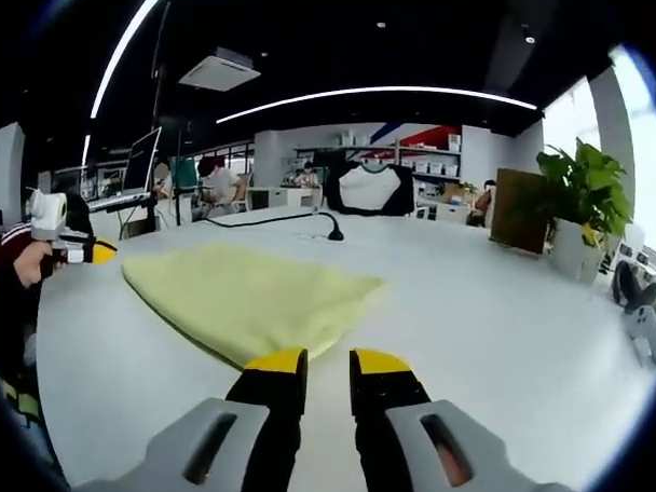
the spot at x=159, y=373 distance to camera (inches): 5
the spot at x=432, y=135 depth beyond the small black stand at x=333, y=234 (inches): 153
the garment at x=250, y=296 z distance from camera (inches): 10
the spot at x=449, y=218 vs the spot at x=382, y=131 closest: spot at x=449, y=218
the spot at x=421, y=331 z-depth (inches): 8
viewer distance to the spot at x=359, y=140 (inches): 205
